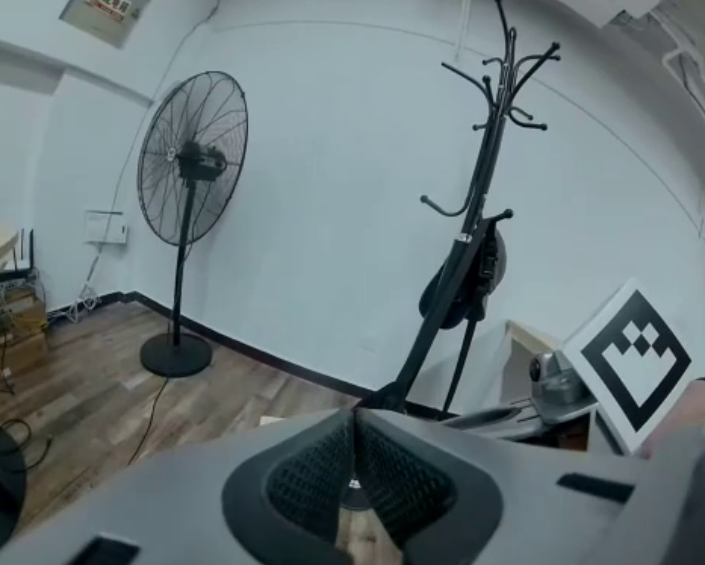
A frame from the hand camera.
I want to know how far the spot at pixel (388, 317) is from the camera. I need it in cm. That's 130.8 centimetres.
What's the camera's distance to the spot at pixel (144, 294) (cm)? It's about 152.6 centimetres away.
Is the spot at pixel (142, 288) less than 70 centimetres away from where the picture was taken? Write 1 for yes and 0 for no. 0
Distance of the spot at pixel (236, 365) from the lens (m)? Its depth is about 1.316 metres.
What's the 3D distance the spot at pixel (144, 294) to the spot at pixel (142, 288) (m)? My estimate is 0.051 metres.
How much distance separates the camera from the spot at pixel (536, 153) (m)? 1.105 metres from the camera.
